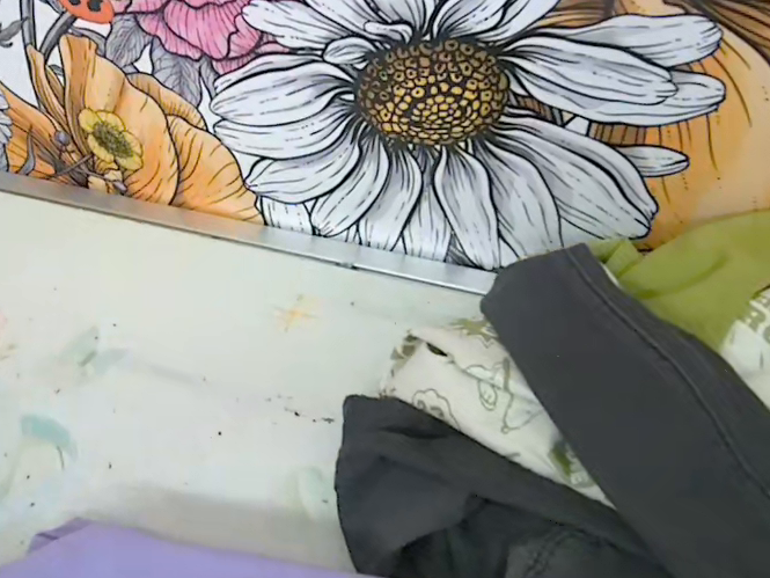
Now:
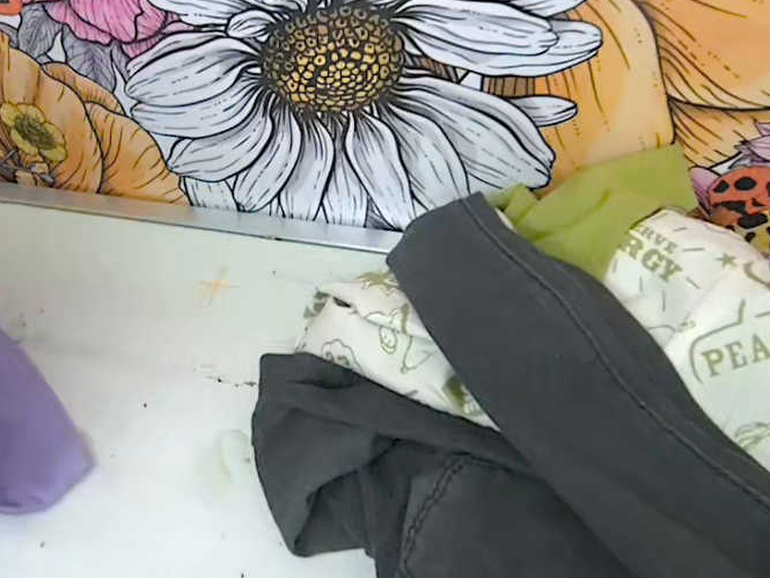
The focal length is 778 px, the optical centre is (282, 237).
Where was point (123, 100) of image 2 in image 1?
[206, 115]
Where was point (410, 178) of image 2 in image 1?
[499, 217]
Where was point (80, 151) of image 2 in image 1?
[156, 161]
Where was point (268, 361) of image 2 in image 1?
[353, 403]
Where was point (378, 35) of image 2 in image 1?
[482, 72]
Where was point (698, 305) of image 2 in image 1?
out of view
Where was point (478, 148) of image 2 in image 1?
[576, 194]
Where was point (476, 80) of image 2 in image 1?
[583, 125]
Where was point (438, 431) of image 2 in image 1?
[543, 500]
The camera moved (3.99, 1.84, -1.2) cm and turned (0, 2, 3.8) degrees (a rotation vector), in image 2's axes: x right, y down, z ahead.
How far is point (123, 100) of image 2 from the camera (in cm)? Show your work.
Match in image 1: (206, 115)
Lens distortion: small, but non-square pixels can throw off triangulation
Depth: about 62.0 cm
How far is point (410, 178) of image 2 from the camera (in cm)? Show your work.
Match in image 1: (499, 217)
Lens distortion: small
Without the rotation = (499, 217) rotated by (0, -2, -3.8) degrees = (468, 204)
Disparity in x = 468 - 410 = 58 px
Pixels from centre = 468 - 282 = 186 px
Depth = (focal length * move right - pixels from centre * move ahead) / disparity = (778 * 3.99 - 186 * (-1.2)) / 58 = (3104.22 - (-223.2)) / 58 = 3327.42 / 58 = 57.4 cm
